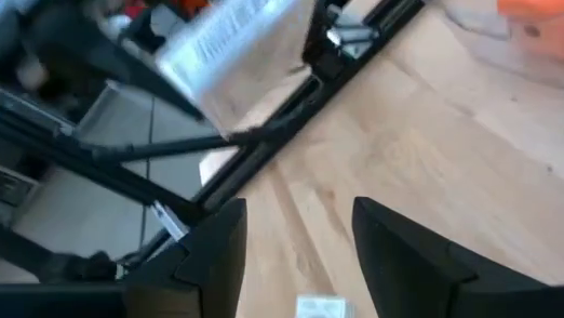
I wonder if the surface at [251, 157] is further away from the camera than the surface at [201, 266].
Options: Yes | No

Yes

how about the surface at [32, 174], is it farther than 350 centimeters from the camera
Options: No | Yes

Yes

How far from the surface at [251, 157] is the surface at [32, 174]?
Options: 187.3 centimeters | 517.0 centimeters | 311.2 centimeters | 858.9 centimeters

517.0 centimeters

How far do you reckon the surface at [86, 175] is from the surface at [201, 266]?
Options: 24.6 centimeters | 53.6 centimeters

53.6 centimeters

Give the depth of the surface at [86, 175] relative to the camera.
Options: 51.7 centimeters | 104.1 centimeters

51.7 centimeters

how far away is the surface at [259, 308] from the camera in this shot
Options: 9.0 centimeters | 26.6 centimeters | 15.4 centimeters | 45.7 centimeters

45.7 centimeters

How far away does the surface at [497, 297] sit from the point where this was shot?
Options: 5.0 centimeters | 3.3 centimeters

5.0 centimeters

